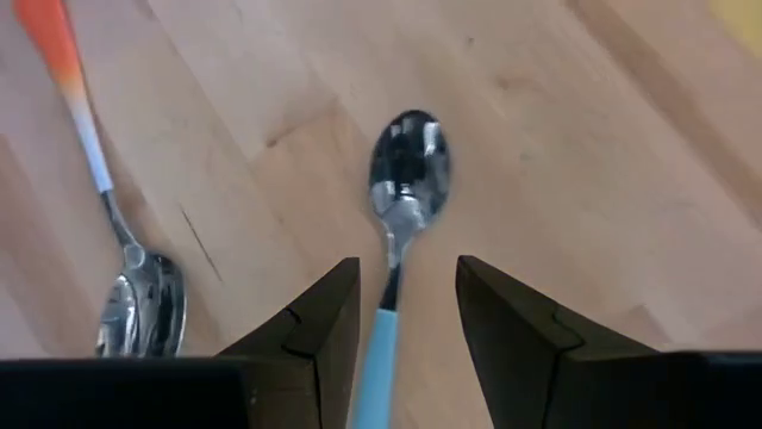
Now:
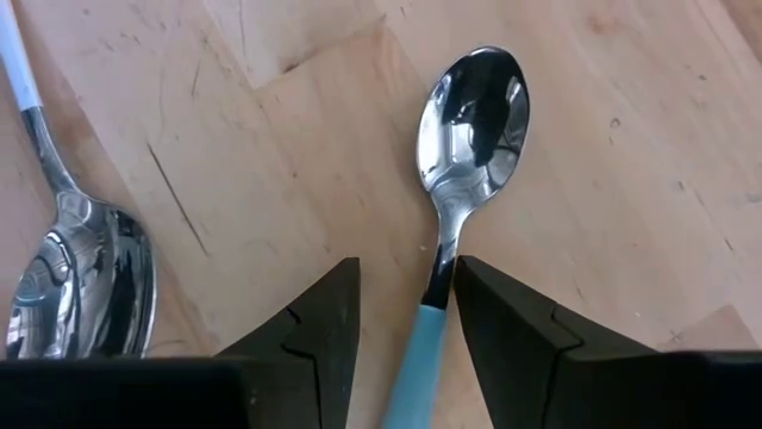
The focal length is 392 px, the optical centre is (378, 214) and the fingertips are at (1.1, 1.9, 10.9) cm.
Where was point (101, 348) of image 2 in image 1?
[151, 352]
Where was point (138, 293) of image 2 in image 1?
[174, 315]
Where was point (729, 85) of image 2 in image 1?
[621, 116]
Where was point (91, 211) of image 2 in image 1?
[144, 258]
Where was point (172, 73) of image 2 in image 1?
[193, 156]
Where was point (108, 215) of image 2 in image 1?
[155, 259]
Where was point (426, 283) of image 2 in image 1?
[381, 294]
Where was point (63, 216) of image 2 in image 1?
[128, 263]
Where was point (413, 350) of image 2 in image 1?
[372, 350]
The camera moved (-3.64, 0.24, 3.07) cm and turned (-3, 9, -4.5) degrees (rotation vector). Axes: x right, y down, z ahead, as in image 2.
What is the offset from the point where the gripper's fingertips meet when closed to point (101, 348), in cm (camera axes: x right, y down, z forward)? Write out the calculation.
Match in image 1: (151, 352)
Lens distortion: small
Corrected for the turn = (151, 352) rotated by (3, -9, 4.5) degrees = (54, 321)
Parallax in x = 54 - 101 = -47 px
Pixels from centre = 54 - 378 = -324 px
Depth = (focal length · move right - pixels from centre · move ahead) / parallax = (392 · (-3.64) - (-324) · 3.07) / (-47) = (-1426.88 - (-994.68)) / (-47) = -432.2 / (-47) = 9.2 cm
Right of the camera ≈ -6.7 cm
Down from the camera ≈ 3.2 cm
From the fingertips = (right, down, depth) - fingertips = (-6.7, 3.2, 9.2) - (1.1, 1.9, 10.9) = (-7.8, 1.3, -1.7) cm
Between the fingers? no
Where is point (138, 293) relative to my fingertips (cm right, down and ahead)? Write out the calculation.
Match in image 1: (174, 315)
Lens distortion: small
Corrected for the turn = (174, 315) rotated by (3, -9, 4.5) degrees = (84, 282)
Parallax in x = 84 - 138 = -54 px
Pixels from centre = 84 - 378 = -294 px
Depth = (focal length · move right - pixels from centre · move ahead) / parallax = (392 · (-3.64) - (-294) · 3.07) / (-54) = (-1426.88 - (-902.58)) / (-54) = -524.3 / (-54) = 9.7 cm
Right of the camera = (x - centre x) · depth / focal length = (138 - 378) · 9.7 / 392 = -5.9 cm
Down from the camera = (y - centre y) · depth / focal length = (293 - 214) · 9.7 / 392 = 2.0 cm
From the fingertips = (right, down, depth) - fingertips = (-5.9, 2.0, 9.7) - (1.1, 1.9, 10.9) = (-7.0, 0.1, -1.2) cm
Between the fingers? no
